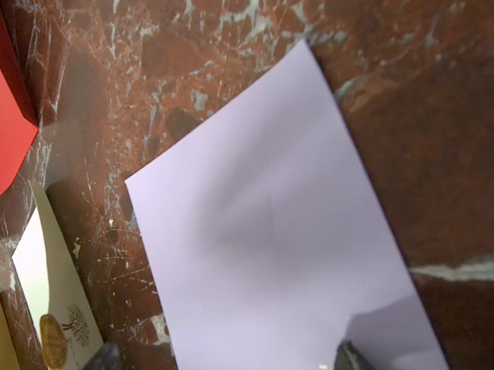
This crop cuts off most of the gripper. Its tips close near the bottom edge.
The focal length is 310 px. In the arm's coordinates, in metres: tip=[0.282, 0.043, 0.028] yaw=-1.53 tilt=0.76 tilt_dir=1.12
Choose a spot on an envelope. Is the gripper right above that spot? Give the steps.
Envelope: pixel (278, 268)
Going straight down, the gripper lands at: (268, 321)
Error right in the image ≈ 0.003 m
Error up in the image ≈ 0.020 m
Image right, in the arm's axes = (cos(yaw), sin(yaw)) = (cos(-1.53), sin(-1.53)) = (0.041, -0.999)
Image up, in the arm's axes = (-sin(yaw), cos(yaw)) = (0.999, 0.041)
Move = error right × image right + error up × image up = 0.003 × (0.041, -0.999) + 0.020 × (0.999, 0.041) = (0.020, -0.002) m
Goal = tip + move = (0.282, 0.043) + (0.020, -0.002) = (0.302, 0.041) m
Length of the move = √(0.020² + (-0.002)²) = 0.02010 m
Lined up (within 0.02 m)? 0.02010 ≥ 0.02, so no
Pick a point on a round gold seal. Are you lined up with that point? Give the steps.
Round gold seal: pixel (54, 344)
Going straight down, the gripper lands at: (268, 321)
Error right in the image ≈ -0.095 m
Error up in the image ≈ -0.030 m
Image right, in the arm's axes = (cos(yaw), sin(yaw)) = (cos(-1.53), sin(-1.53)) = (0.041, -0.999)
Image up, in the arm's axes = (-sin(yaw), cos(yaw)) = (0.999, 0.041)
Move = error right × image right + error up × image up = -0.095 × (0.041, -0.999) + (-0.030) × (0.999, 0.041) = (-0.034, 0.094) m
Goal = tip + move = (0.282, 0.043) + (-0.034, 0.094) = (0.248, 0.137) m
Length of the move = √((-0.034)² + 0.094²) = 0.100 m
Lined up (within 0.02 m)? 0.100 ≥ 0.02, so no
